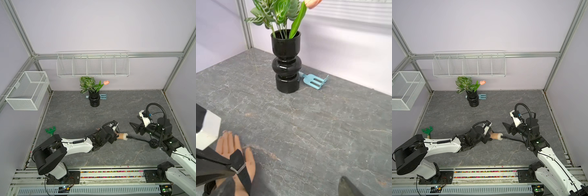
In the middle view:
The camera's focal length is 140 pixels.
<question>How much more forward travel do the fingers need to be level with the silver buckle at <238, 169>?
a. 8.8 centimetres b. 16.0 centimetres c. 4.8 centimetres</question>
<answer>a.</answer>
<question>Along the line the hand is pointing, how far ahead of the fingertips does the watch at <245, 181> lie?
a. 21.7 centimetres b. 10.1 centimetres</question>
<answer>b.</answer>
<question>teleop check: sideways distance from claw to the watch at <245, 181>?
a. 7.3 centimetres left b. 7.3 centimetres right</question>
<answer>a.</answer>
